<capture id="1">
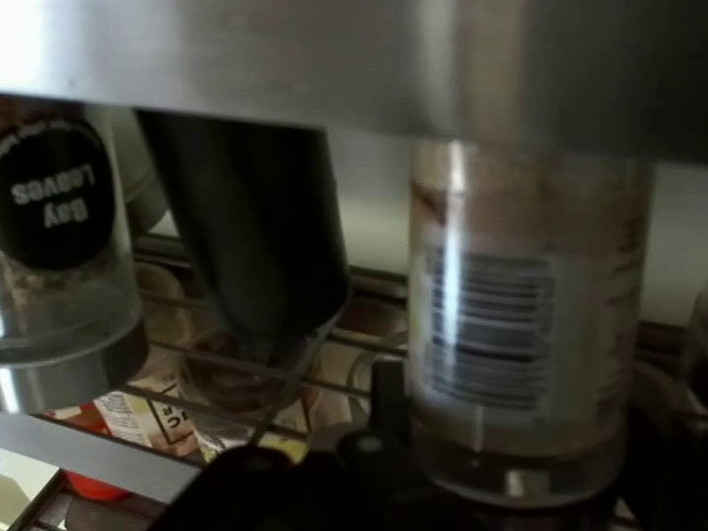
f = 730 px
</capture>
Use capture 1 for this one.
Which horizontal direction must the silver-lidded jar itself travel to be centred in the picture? Right
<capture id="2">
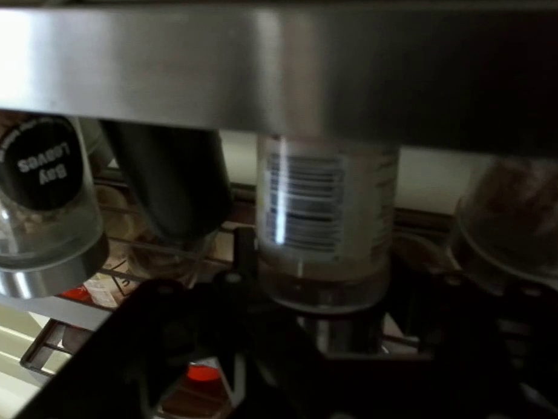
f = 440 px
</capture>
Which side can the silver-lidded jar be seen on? Left
